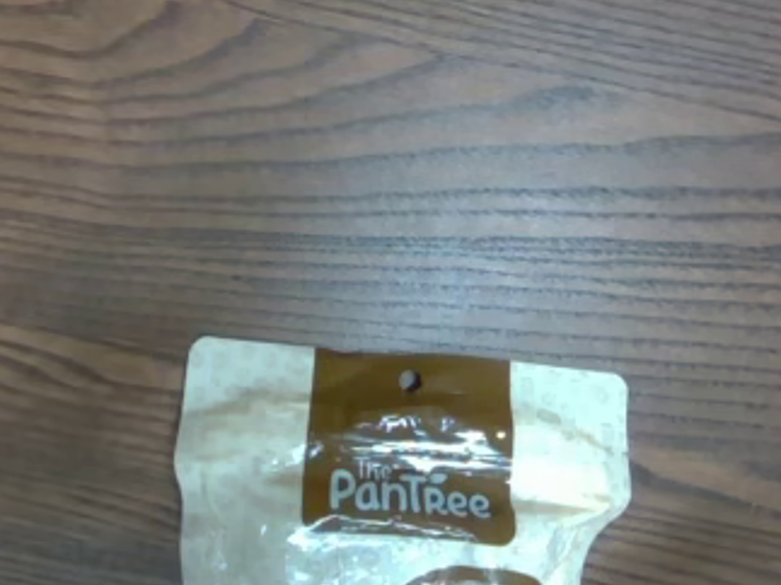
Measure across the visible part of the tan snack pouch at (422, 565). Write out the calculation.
Real size ~ 13.9 cm
Endpoints: (182, 565), (581, 565)
Size in pixels = 581 - 182 = 399 px
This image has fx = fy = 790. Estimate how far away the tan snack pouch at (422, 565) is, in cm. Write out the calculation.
Distance = focal length * real size / size in pixels = 790 * 13.9 / 399 = 27.5 cm
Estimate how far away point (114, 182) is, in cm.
27.2
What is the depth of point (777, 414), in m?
0.282
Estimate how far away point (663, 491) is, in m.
0.283
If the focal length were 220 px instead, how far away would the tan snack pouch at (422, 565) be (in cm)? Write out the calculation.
Distance = focal length * real size / size in pixels = 220 * 13.9 / 399 = 7.7 cm
